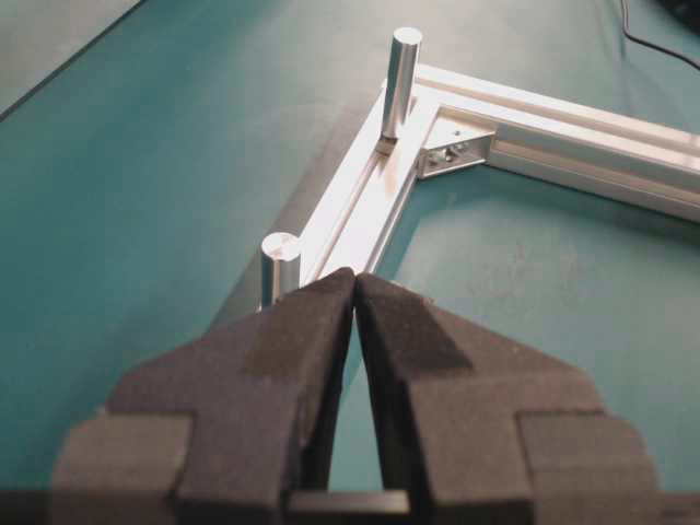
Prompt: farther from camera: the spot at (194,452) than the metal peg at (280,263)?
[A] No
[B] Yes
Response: [A] No

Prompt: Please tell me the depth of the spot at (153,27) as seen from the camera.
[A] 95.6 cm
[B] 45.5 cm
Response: [B] 45.5 cm

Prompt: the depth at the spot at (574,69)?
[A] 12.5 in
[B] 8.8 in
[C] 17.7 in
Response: [C] 17.7 in

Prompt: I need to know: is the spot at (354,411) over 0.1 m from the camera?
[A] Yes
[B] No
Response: [A] Yes

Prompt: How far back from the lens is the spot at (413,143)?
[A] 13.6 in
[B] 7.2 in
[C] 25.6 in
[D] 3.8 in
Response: [A] 13.6 in

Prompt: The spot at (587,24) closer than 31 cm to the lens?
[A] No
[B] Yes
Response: [A] No

